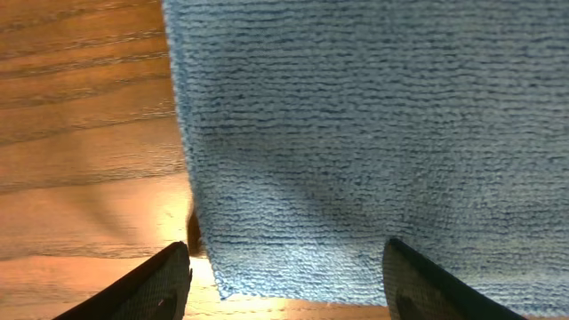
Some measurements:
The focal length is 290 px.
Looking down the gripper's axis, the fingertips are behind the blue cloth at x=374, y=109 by 7 mm.
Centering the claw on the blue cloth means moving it 26 mm right and 50 mm up.
